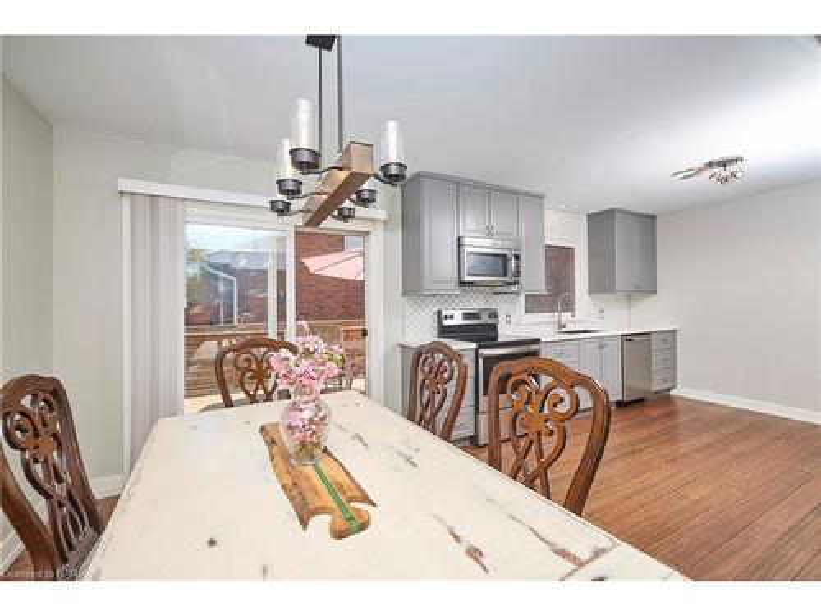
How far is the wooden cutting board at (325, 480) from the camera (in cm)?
93.9
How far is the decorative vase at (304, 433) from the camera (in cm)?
110.3
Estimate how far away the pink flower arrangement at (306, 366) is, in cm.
110.6
